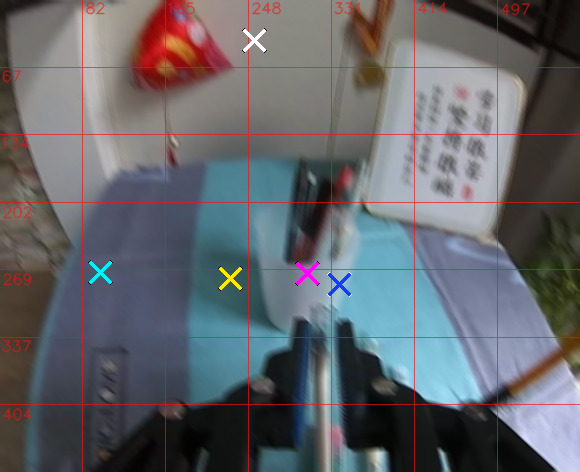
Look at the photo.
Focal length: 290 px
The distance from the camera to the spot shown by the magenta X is 18cm.
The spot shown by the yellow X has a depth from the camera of 28cm.
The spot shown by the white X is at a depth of 48cm.
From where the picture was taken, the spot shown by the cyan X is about 28cm away.
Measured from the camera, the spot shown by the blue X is 21cm away.
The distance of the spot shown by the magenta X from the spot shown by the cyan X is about 25cm.
